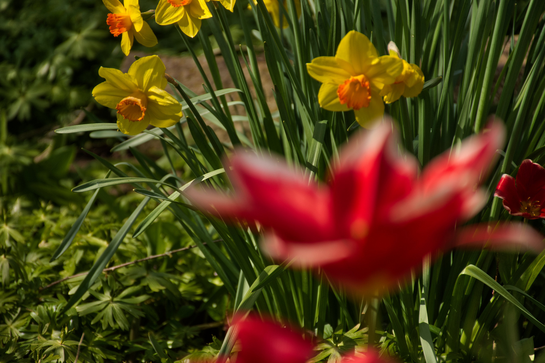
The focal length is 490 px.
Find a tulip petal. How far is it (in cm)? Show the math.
Location: (276, 199)
Endpoints: (189, 191), (332, 226)
Size in pixels = sqrt((332 - 189)^2 + (226 - 191)^2) = 147 px
Physical size ≈ 5.2 cm
Distance from the camera = focal length * physical size / size in pixels = 490 * 5.2 / 147 = 17.3 cm
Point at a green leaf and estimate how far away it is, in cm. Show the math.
Location: (104, 256)
Endpoints: (65, 312), (148, 196)
Size in pixels = sqrt((148 - 65)^2 + (312 - 196)^2) = 143 px
Physical size ≈ 12.6 cm
Distance from the camera = focal length * physical size / size in pixels = 490 * 12.6 / 143 = 43.2 cm
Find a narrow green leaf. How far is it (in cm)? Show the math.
Location: (87, 128)
Endpoints: (55, 130), (117, 125)
Size in pixels = sqrt((117 - 55)^2 + (130 - 125)^2) = 62 px
Physical size ≈ 5.3 cm
Distance from the camera = focal length * physical size / size in pixels = 490 * 5.3 / 62 = 41.9 cm
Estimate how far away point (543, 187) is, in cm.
38.9
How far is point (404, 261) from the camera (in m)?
0.174
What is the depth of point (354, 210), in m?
0.175
